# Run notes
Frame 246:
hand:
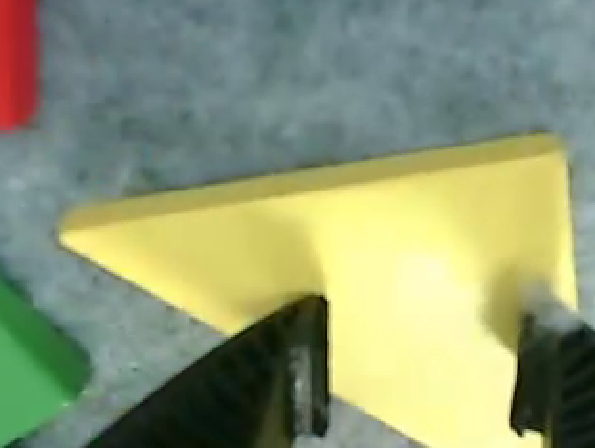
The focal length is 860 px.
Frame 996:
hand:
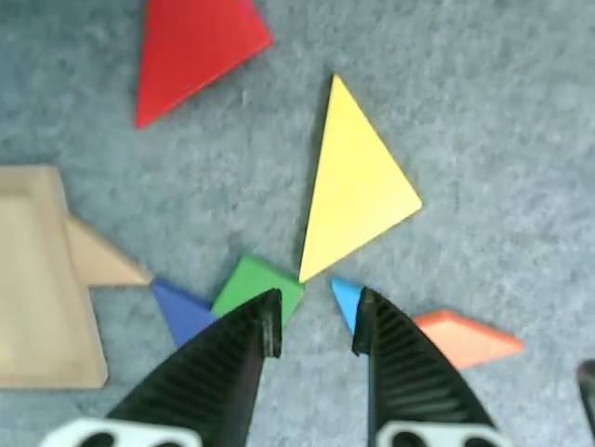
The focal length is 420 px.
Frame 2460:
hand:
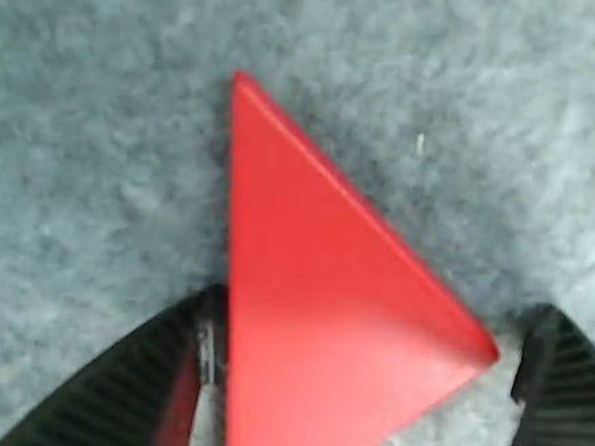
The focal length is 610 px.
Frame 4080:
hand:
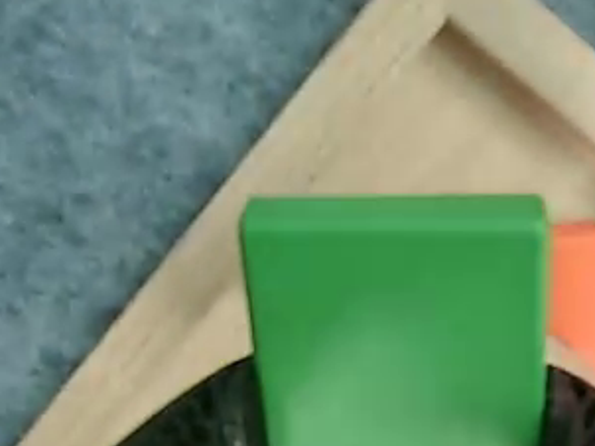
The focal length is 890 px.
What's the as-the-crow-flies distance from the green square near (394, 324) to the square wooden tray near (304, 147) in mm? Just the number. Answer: 32
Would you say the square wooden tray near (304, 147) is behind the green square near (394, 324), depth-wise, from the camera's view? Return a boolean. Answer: True
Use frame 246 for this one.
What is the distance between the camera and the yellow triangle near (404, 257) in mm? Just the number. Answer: 122
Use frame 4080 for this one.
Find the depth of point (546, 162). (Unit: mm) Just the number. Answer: 132
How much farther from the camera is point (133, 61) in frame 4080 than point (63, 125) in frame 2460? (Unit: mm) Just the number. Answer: 31
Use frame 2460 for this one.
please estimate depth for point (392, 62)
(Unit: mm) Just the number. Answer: 100
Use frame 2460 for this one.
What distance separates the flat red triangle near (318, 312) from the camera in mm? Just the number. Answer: 108
